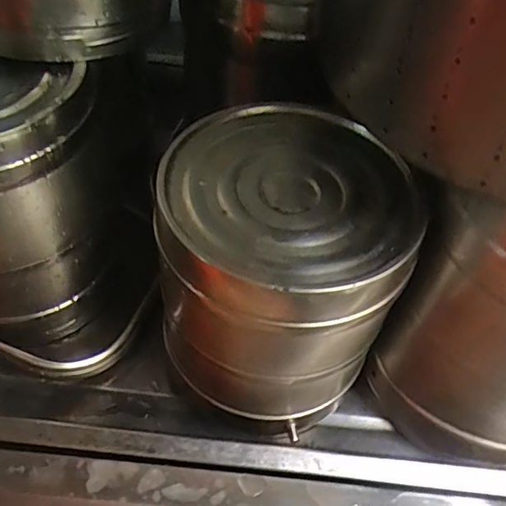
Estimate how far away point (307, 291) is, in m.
0.24
